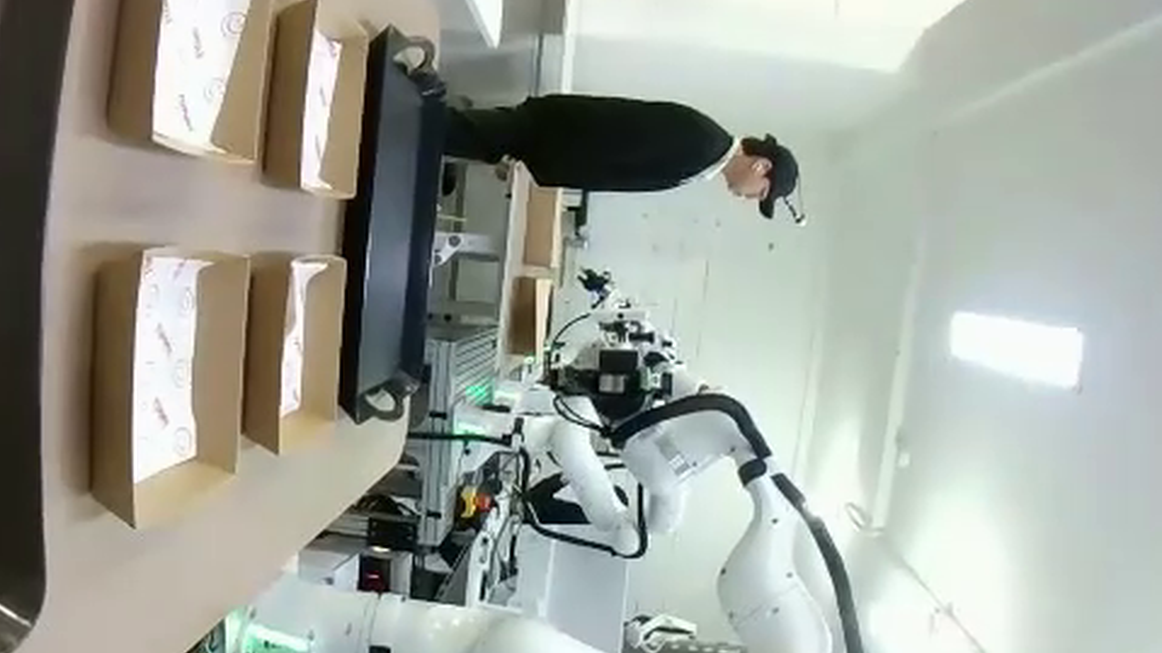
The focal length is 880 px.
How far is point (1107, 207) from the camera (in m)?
2.306
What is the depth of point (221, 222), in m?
0.566
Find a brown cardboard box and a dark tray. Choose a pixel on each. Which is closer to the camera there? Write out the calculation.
Brown cardboard box: at (304, 18), depth ~ 58.4 cm
Dark tray: at (379, 222), depth ~ 86.4 cm
Depths: 58.4 < 86.4
Closer to the camera: brown cardboard box
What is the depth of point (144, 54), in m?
0.409
